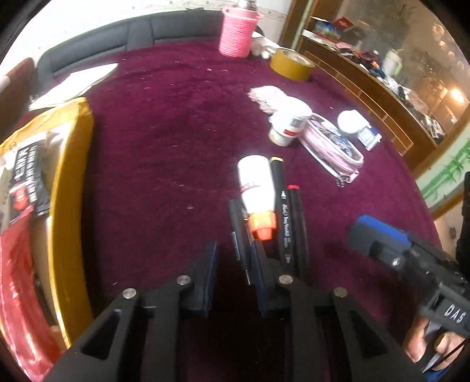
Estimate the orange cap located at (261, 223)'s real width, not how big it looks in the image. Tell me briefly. Best guess: 2.0 cm.
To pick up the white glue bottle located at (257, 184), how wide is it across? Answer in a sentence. I'd put it at 2.6 cm.
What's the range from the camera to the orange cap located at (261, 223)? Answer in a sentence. Its depth is about 13.4 cm.
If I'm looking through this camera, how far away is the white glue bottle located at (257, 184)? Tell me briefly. Around 14.2 cm.
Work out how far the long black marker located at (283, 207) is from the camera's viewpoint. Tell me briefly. About 14.6 cm.
